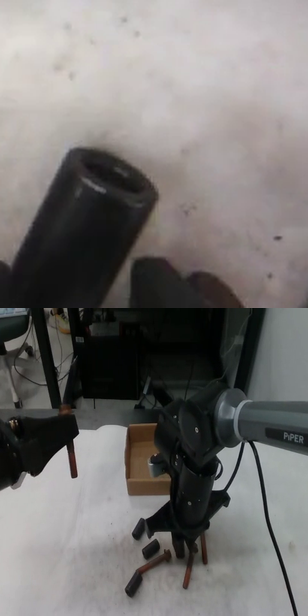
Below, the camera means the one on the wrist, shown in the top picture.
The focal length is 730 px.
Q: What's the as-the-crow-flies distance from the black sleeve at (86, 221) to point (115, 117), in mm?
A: Approximately 21 mm
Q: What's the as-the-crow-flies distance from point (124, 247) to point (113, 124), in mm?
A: Approximately 22 mm
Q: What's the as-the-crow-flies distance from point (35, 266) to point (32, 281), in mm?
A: Approximately 3 mm
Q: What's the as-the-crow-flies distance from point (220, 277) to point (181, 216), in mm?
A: Approximately 15 mm
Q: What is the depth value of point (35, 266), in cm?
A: Approximately 12.6 cm
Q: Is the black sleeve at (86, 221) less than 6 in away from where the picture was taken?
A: Yep
